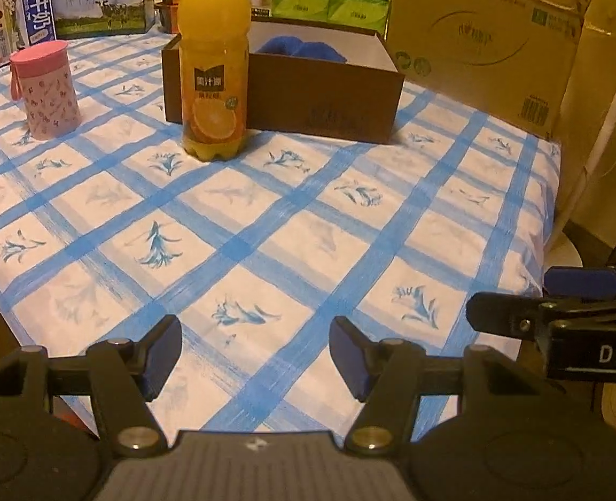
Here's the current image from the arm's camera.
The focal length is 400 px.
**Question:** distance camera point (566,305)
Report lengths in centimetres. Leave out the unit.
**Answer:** 13.5

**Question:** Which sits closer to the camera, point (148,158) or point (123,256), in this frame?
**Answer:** point (123,256)

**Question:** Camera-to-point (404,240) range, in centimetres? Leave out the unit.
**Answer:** 43.3

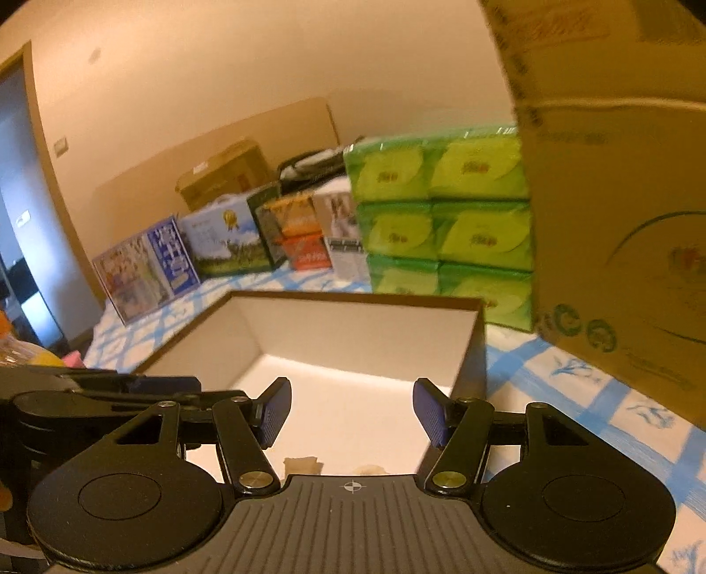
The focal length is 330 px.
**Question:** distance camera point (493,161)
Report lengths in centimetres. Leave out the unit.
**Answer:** 31.3

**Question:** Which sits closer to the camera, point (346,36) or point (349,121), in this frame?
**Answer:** point (346,36)

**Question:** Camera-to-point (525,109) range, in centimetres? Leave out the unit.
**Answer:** 23.2

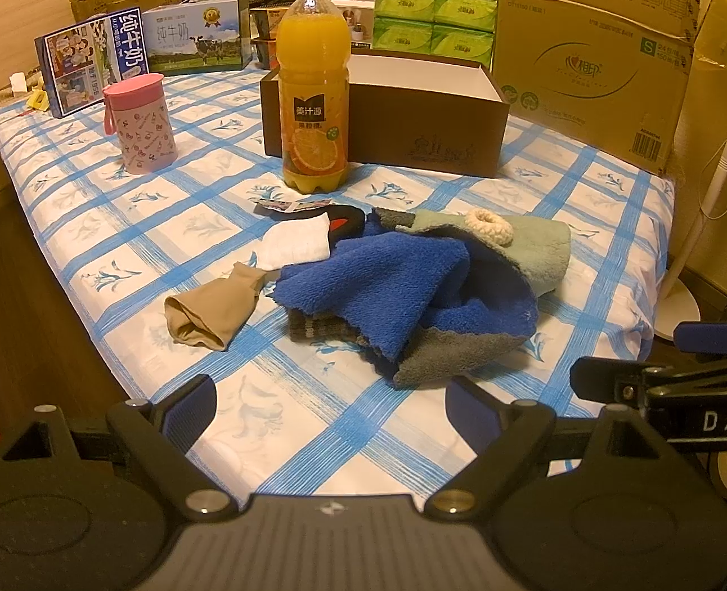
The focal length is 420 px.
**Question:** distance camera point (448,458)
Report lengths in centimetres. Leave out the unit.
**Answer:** 27.7

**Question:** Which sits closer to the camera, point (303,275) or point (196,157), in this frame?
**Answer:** point (303,275)

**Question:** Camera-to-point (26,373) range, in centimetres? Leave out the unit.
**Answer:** 86.5

